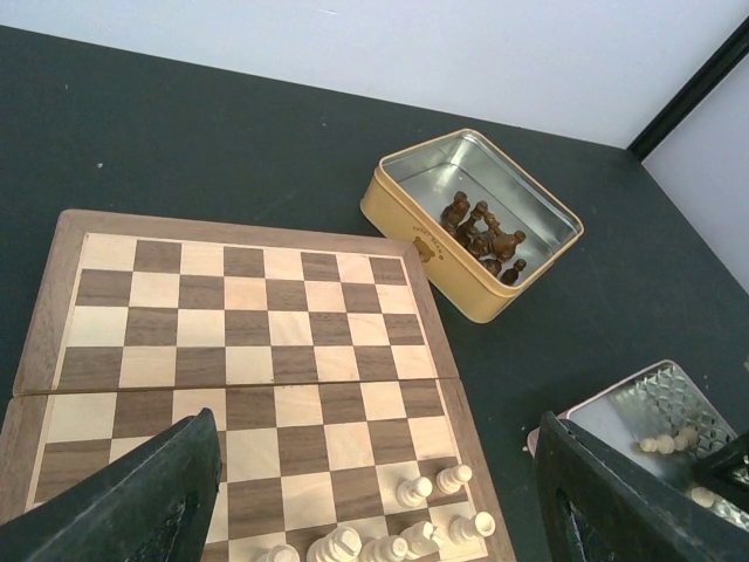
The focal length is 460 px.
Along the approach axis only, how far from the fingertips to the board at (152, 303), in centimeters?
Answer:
19.9
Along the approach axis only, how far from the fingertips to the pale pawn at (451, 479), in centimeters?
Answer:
13.8
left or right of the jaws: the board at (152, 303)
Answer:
left
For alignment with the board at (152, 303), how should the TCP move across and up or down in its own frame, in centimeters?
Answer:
left by 15.5, down by 7.4
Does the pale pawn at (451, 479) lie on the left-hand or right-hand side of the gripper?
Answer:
right
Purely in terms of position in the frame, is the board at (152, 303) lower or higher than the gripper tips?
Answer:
higher
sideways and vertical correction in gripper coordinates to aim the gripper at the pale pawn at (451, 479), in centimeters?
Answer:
right by 4.5, down by 16.7
